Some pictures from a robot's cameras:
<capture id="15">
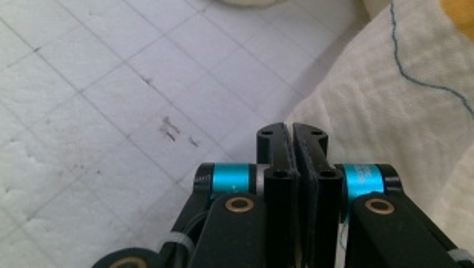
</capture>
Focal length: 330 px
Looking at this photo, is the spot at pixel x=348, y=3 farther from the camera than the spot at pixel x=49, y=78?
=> Yes.
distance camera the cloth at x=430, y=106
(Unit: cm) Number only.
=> 10.2
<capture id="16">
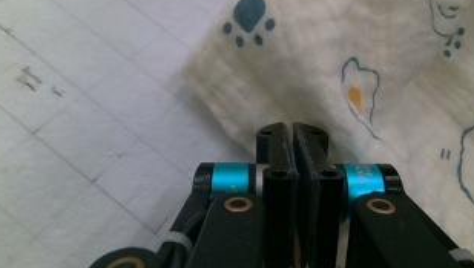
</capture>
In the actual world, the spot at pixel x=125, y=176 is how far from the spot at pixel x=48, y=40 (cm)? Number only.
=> 5.7
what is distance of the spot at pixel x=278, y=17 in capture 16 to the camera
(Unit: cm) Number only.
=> 8.9
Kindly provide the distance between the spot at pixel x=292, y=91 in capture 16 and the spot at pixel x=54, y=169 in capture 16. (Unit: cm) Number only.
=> 7.3
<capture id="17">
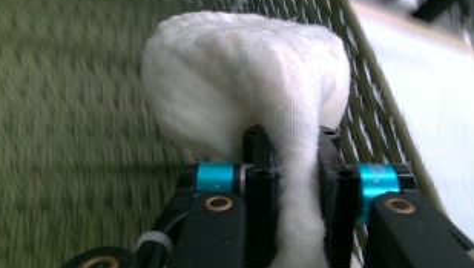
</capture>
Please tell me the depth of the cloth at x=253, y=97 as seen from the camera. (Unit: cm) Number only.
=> 10.3
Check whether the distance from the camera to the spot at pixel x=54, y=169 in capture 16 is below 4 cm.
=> No.
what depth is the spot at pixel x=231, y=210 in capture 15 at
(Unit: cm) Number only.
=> 6.8
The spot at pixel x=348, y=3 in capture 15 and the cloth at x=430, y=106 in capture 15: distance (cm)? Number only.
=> 8.2
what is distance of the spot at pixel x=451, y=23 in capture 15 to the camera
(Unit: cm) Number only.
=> 9.9
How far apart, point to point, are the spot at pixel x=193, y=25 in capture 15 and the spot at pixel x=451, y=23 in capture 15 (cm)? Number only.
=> 9.4
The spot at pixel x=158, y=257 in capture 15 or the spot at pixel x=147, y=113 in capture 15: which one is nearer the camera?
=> spot at pixel x=158, y=257 in capture 15
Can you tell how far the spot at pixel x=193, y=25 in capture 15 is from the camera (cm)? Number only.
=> 14.0
